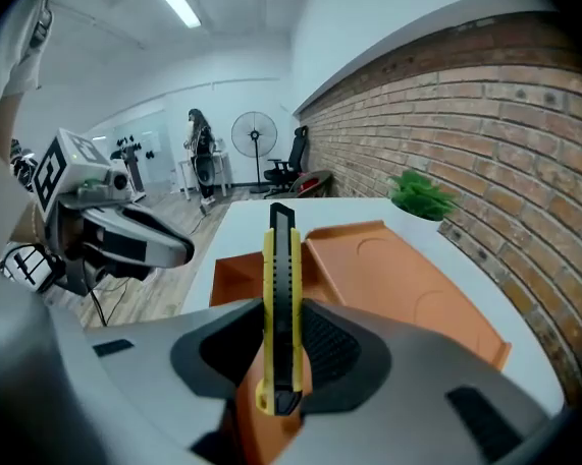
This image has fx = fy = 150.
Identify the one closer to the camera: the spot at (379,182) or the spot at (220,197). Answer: the spot at (379,182)
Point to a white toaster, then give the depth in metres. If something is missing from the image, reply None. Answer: None
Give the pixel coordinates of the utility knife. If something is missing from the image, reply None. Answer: (283,269)
